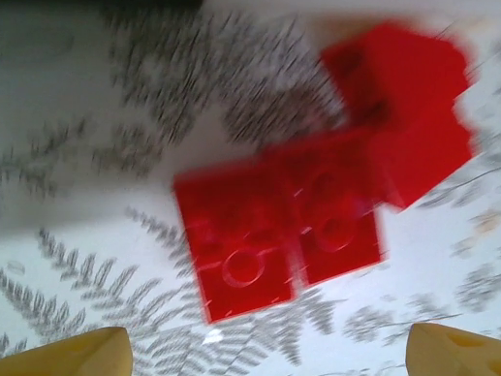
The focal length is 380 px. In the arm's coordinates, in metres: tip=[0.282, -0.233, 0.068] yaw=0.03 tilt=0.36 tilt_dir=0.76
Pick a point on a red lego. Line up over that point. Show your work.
Red lego: pixel (234, 210)
Spot straight below the gripper: (241, 289)
Gap right in the image: about -0.001 m
Gap up in the image: about 0.027 m
Image right, in the arm's axes = (cos(yaw), sin(yaw)) = (cos(0.03), sin(0.03)) = (1.000, 0.030)
Image up, in the arm's axes = (-sin(yaw), cos(yaw)) = (-0.030, 1.000)
Move = gap right * image right + gap up * image up = -0.001 * (1.000, 0.030) + 0.027 * (-0.030, 1.000) = (-0.002, 0.027) m
New position = tip + move = (0.282, -0.233) + (-0.002, 0.027) = (0.280, -0.206) m
Length of the move = sqrt((-0.002)^2 + 0.027^2) = 0.027 m
Lined up already (within 0.02 m)? 0.027 >= 0.02, so no
